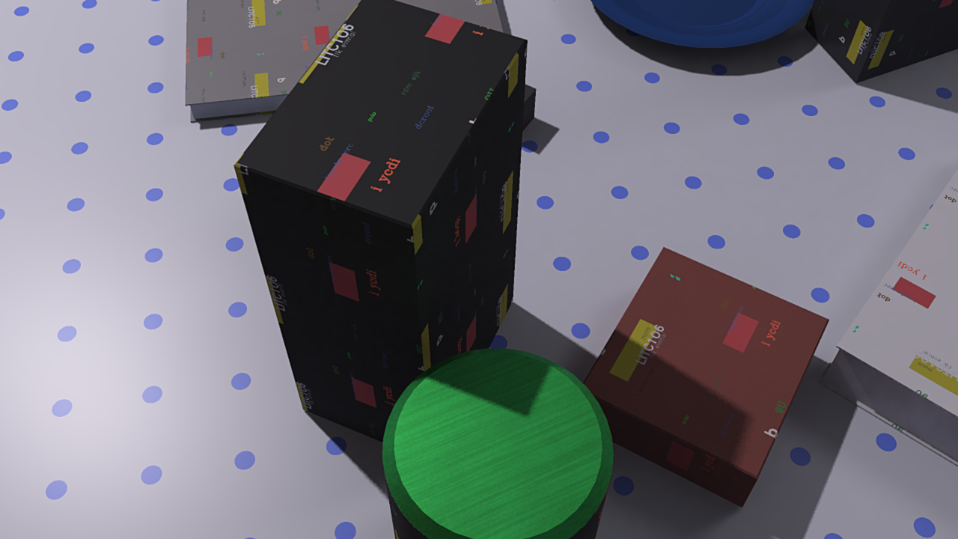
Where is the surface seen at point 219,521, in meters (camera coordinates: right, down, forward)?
(-0.107, 0.104, 0.425)

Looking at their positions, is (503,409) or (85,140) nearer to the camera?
(503,409)

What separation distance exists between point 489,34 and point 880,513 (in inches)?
10.08

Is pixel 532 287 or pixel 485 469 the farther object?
pixel 532 287

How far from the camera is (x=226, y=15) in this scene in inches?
23.12

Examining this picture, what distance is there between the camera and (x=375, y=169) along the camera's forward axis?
0.321 m

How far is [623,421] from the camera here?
0.427 metres

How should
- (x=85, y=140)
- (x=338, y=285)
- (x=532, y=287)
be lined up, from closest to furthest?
(x=338, y=285) → (x=532, y=287) → (x=85, y=140)

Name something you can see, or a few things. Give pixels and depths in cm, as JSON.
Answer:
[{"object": "box", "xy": [389, 204], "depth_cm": 31.2}]

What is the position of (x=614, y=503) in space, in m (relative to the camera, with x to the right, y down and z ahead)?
(0.057, 0.098, 0.430)

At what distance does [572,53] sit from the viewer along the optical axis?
1.935 feet

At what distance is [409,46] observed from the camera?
1.161 feet

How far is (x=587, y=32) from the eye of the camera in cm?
60.0

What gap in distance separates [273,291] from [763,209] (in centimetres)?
26.7

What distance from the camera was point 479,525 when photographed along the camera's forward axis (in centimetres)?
30.9

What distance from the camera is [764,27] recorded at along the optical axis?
1.915 ft

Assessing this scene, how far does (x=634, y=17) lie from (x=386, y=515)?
0.322m

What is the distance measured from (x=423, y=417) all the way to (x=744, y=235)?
24.6cm
